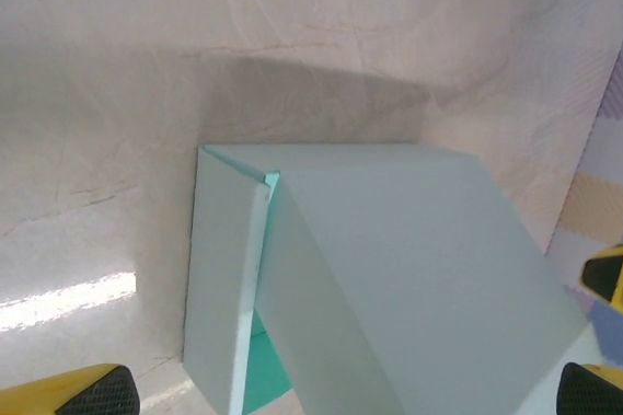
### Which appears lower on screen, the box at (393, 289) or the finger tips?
The finger tips

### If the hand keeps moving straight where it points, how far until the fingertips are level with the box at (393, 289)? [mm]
Approximately 49 mm

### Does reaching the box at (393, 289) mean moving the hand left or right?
Right

